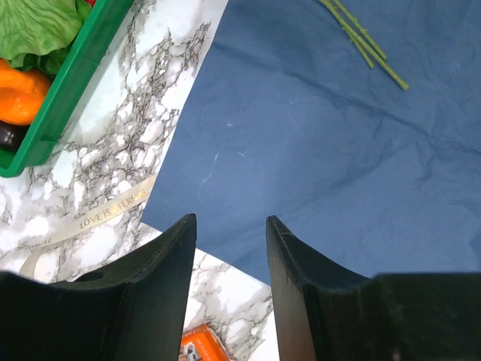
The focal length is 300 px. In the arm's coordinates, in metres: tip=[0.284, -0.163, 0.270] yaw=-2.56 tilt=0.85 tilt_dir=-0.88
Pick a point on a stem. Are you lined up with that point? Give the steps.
Stem: at (371, 40)
Where the gripper would land if lowered straight down: (259, 192)
Error right in the picture ≈ 0.141 m
Error up in the picture ≈ 0.193 m
Picture right, in the arm's axes = (cos(yaw), sin(yaw)) = (cos(-2.56), sin(-2.56)) = (-0.836, -0.549)
Picture up, in the arm's axes = (-sin(yaw), cos(yaw)) = (0.549, -0.836)
Move = error right × picture right + error up × picture up = 0.141 × (-0.836, -0.549) + 0.193 × (0.549, -0.836) = (-0.012, -0.239) m
Goal = tip + move = (0.284, -0.163) + (-0.012, -0.239) = (0.272, -0.402) m
Length of the move = √((-0.012)² + (-0.239)²) = 0.239 m
Lined up (within 0.02 m)? 0.239 ≥ 0.02, so no
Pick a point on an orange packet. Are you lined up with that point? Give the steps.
Orange packet: at (201, 345)
Where the gripper would land if lowered straight down: (259, 192)
Error right in the picture ≈ -0.080 m
Error up in the picture ≈ -0.209 m
Picture right, in the arm's axes = (cos(yaw), sin(yaw)) = (cos(-2.56), sin(-2.56)) = (-0.836, -0.549)
Picture up, in the arm's axes = (-sin(yaw), cos(yaw)) = (0.549, -0.836)
Move = error right × picture right + error up × picture up = -0.080 × (-0.836, -0.549) + (-0.209) × (0.549, -0.836) = (-0.048, 0.219) m
Goal = tip + move = (0.284, -0.163) + (-0.048, 0.219) = (0.236, 0.056) m
Length of the move = √((-0.048)² + 0.219²) = 0.224 m
Lined up (within 0.02 m)? 0.224 ≥ 0.02, so no
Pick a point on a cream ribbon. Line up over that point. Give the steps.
Cream ribbon: at (132, 197)
Where the gripper would land if lowered straight down: (259, 192)
Error right in the picture ≈ -0.183 m
Error up in the picture ≈ -0.008 m
Picture right, in the arm's axes = (cos(yaw), sin(yaw)) = (cos(-2.56), sin(-2.56)) = (-0.836, -0.549)
Picture up, in the arm's axes = (-sin(yaw), cos(yaw)) = (0.549, -0.836)
Move = error right × picture right + error up × picture up = -0.183 × (-0.836, -0.549) + (-0.008) × (0.549, -0.836) = (0.149, 0.107) m
Goal = tip + move = (0.284, -0.163) + (0.149, 0.107) = (0.433, -0.056) m
Length of the move = √(0.149² + 0.107²) = 0.183 m
Lined up to begin with (within 0.02 m)? 0.183 ≥ 0.02, so no
